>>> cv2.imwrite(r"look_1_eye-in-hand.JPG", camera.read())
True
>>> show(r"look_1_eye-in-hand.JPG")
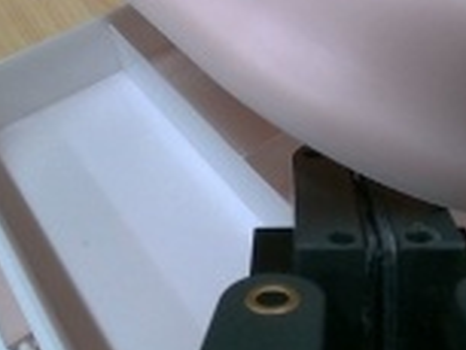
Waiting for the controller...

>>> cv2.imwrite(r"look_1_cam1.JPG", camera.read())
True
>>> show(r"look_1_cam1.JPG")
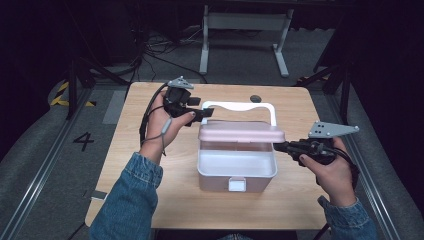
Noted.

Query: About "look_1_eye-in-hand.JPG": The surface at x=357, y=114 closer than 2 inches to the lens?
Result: no
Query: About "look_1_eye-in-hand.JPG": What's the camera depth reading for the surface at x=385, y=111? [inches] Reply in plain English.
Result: The range from the camera to the surface at x=385, y=111 is 3.1 inches.
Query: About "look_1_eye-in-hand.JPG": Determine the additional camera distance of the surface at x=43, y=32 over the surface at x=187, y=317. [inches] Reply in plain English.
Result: With the surface at x=187, y=317 set to zero depth, the surface at x=43, y=32 sits at 12.2 inches.
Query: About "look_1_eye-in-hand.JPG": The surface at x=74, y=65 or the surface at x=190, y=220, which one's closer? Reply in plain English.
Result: From the camera's viewpoint, the closer of the surface at x=190, y=220 and the surface at x=74, y=65 is the surface at x=190, y=220.
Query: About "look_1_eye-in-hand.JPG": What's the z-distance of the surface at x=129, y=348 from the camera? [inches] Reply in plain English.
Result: The camera sees the surface at x=129, y=348 at a depth of 8.1 inches.
